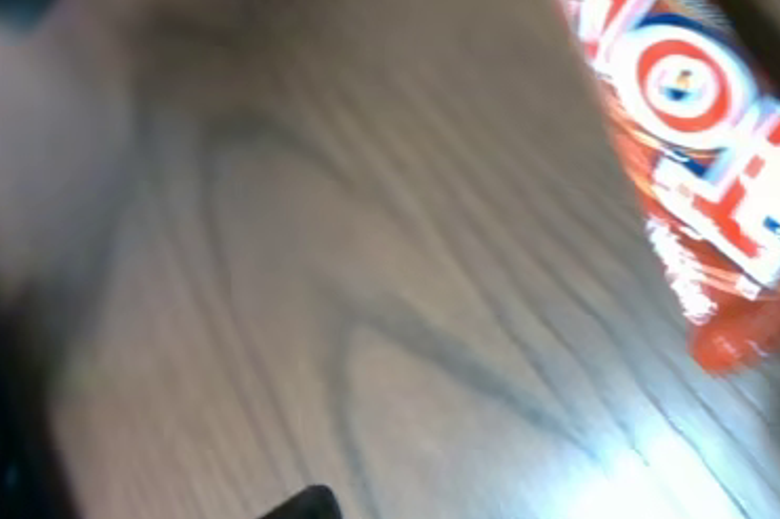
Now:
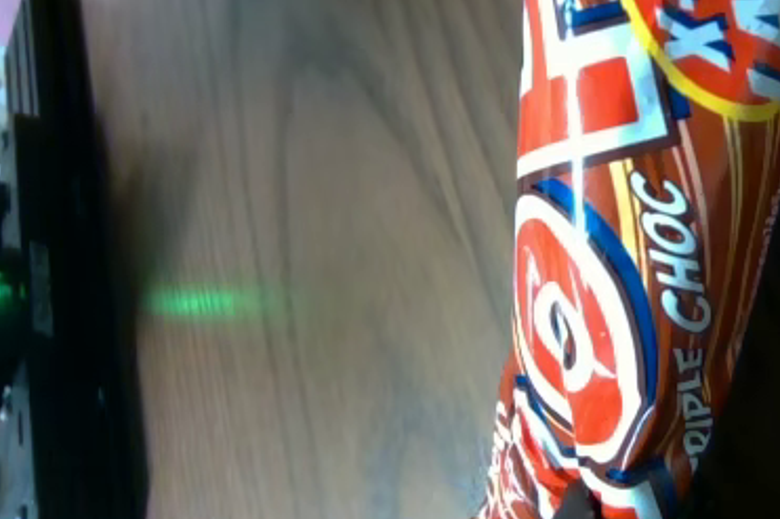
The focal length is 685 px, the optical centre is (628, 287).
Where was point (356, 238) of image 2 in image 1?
[290, 235]
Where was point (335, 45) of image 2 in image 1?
[252, 123]
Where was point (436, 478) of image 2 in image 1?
[379, 350]
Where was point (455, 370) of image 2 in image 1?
[382, 279]
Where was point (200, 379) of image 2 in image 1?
[140, 408]
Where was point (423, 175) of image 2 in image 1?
[339, 177]
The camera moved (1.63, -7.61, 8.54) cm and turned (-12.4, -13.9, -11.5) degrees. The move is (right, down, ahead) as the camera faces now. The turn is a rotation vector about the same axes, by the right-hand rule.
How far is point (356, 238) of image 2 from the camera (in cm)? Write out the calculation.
Match in image 1: (290, 235)
Lens distortion: small
Without the rotation = (290, 235) rotated by (12.4, 13.9, 11.5) degrees = (497, 43)
Parallax in y = 43 - 238 = -195 px
Pixels from centre = 43 - 287 = -244 px
Depth = (focal length * move down - pixels from centre * move ahead) / parallax = (685 * (-7.61) - (-244) * 8.54) / (-195) = (-5212.85 - (-2083.76)) / (-195) = -3129.09 / (-195) = 16.0 cm
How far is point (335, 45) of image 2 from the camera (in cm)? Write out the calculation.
Match in image 1: (252, 123)
Lens distortion: small
Without the rotation = (252, 123) rotated by (12.4, 13.9, 11.5) degrees = (477, -78)
Parallax in x = 477 - 335 = 142 px
Pixels from centre = 477 - 628 = -151 px
Depth = (focal length * move right - pixels from centre * move ahead) / parallax = (685 * 1.63 - (-151) * 8.54) / 142 = (1116.55 - (-1289.54)) / 142 = 2406.09 / 142 = 16.9 cm
